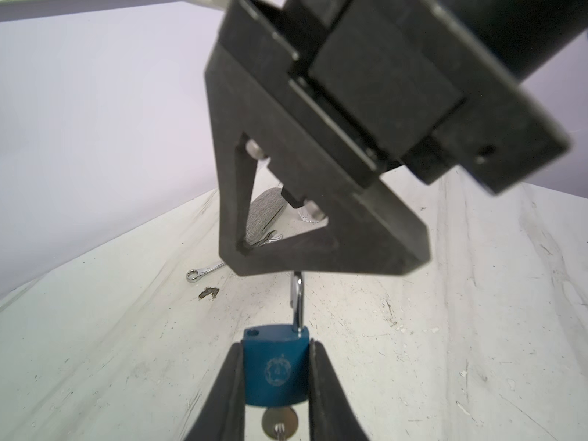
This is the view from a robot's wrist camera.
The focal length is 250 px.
Prompt: what depth is the spot at pixel (234, 372) at
(Unit: inches)
Response: That's 3.0 inches.

Prompt: what depth is the spot at pixel (488, 387) at
(Unit: inches)
Response: That's 10.4 inches.

Prompt: what depth is the spot at pixel (2, 22) at
(Unit: inches)
Response: That's 12.6 inches.

Prompt: what depth is the spot at pixel (301, 383) at
(Unit: inches)
Response: That's 3.5 inches.

Prompt: what depth is the spot at pixel (86, 111) at
(Unit: inches)
Response: That's 16.4 inches.

Prompt: what depth is the spot at pixel (73, 296) at
(Unit: inches)
Response: That's 15.6 inches.

Prompt: Report the depth value at the spot at pixel (493, 357). (Unit: inches)
Response: Estimated at 11.2 inches.

